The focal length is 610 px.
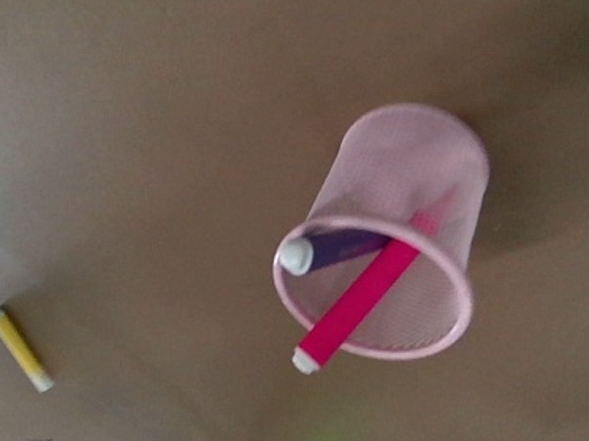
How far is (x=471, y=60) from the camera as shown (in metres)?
0.29

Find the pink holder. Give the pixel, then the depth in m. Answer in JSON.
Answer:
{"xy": [407, 165], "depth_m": 0.288}

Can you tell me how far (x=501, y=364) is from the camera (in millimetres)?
421

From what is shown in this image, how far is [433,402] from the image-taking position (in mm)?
477

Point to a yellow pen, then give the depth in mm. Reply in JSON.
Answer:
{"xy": [19, 348], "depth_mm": 637}

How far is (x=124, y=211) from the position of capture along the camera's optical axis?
1.458 feet

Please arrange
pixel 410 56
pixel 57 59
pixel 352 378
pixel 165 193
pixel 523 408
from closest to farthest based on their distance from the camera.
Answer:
pixel 410 56, pixel 57 59, pixel 165 193, pixel 523 408, pixel 352 378

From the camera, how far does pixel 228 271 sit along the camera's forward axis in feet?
1.48

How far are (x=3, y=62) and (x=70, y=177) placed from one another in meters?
0.09

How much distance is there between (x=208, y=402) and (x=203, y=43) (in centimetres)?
39.1

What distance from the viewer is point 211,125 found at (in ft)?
1.19

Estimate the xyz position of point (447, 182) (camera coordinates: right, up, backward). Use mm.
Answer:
(72, 18, -291)

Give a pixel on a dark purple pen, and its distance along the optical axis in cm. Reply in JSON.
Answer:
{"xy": [331, 248], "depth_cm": 24.5}

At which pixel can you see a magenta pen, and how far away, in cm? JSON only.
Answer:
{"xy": [364, 301], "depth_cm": 25.5}

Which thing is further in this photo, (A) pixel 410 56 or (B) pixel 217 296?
(B) pixel 217 296

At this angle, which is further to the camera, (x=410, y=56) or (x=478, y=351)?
(x=478, y=351)

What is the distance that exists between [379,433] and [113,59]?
0.38 meters

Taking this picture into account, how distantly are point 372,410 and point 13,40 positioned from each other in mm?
386

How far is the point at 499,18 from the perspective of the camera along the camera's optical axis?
10.66 inches

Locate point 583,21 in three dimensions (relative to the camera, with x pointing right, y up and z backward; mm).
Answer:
(121, 84, -260)

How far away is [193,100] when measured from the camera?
0.36 metres
